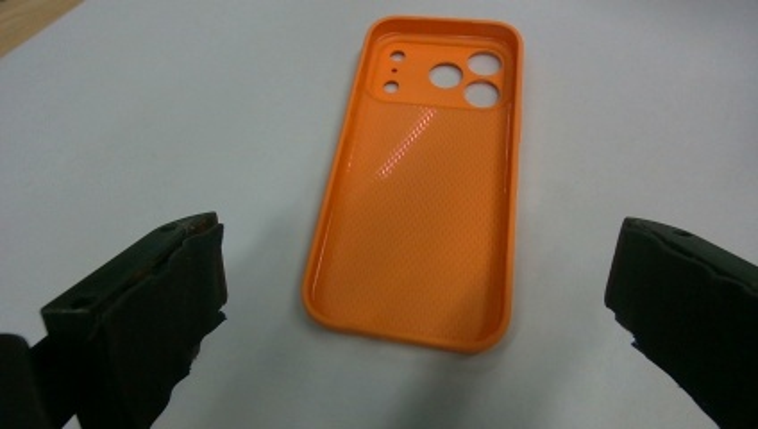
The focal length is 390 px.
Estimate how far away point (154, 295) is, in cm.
6.5
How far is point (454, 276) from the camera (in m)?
0.15
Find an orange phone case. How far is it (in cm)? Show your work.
Pixel: (421, 179)
Opposite edges: (330, 177), (516, 188)
Apparent span = √((516 − 330)² + (188 − 177)²) = 186 px
Physical span ≈ 7.6 cm
Distance = focal length × physical span ÷ apparent span = 390 × 7.6 ÷ 186 = 15.9 cm
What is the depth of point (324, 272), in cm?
15.2
